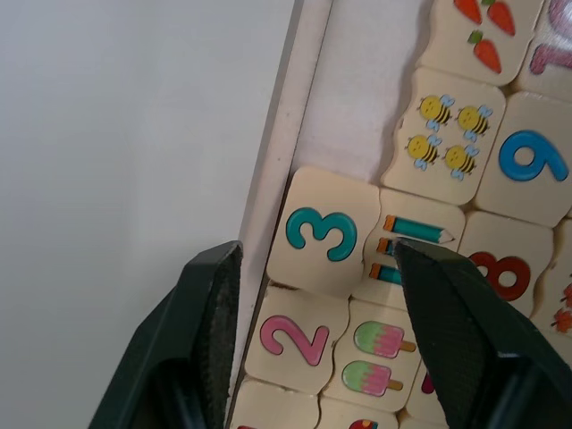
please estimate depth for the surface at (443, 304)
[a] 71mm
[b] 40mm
a
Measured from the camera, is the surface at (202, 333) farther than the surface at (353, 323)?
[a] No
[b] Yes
a
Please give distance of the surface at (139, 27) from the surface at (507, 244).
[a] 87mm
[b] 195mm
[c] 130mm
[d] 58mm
c
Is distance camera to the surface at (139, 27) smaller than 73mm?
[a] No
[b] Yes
a
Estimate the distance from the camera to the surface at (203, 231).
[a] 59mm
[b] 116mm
b
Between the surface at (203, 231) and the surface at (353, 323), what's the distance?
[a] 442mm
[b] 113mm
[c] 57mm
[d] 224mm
c
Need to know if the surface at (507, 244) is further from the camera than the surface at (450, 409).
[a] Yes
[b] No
a
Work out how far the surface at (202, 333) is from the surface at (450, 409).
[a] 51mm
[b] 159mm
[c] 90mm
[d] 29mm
a
